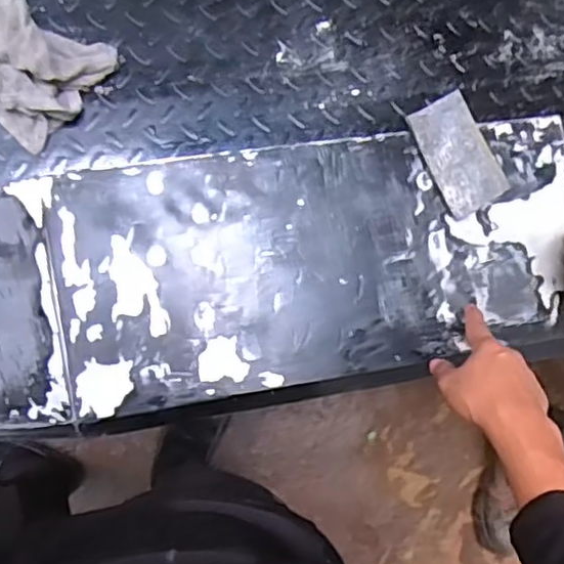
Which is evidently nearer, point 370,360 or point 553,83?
point 370,360

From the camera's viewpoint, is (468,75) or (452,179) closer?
(452,179)

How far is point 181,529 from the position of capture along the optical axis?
424mm

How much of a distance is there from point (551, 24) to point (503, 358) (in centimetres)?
48.1

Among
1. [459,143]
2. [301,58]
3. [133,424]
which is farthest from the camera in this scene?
[301,58]

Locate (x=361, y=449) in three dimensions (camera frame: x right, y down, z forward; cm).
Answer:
(15.8, 33.4, 132.8)

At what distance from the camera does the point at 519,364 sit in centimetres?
58.4

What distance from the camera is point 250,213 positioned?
646 mm

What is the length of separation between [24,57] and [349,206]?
0.36 meters

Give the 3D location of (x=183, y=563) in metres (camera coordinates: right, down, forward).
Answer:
(-0.057, 0.162, 0.380)

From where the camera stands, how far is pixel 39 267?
610 millimetres

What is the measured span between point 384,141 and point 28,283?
0.37 metres

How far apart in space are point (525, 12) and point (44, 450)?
3.341ft

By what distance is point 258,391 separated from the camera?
0.65 m

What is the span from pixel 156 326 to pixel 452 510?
0.97 metres

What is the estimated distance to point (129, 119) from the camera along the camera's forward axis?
734 mm

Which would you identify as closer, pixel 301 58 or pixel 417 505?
pixel 301 58

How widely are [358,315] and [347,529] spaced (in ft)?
2.73

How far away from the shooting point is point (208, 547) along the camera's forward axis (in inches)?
15.74

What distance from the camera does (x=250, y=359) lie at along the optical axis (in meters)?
0.64

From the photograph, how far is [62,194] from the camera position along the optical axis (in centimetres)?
60.9

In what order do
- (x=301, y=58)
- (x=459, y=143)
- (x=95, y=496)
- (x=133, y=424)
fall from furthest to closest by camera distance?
(x=95, y=496)
(x=301, y=58)
(x=459, y=143)
(x=133, y=424)

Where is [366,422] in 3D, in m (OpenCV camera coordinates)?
(0.168, 0.278, 1.324)
